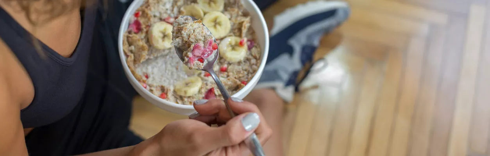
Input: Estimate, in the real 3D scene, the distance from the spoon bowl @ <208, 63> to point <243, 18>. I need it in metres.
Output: 0.082 m
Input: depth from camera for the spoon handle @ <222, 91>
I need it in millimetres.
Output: 439 mm
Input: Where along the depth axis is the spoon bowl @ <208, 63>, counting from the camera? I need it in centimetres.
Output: 45.6 cm
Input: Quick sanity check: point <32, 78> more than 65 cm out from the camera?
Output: No
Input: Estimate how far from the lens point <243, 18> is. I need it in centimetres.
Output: 50.8 cm
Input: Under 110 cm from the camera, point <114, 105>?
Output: Yes
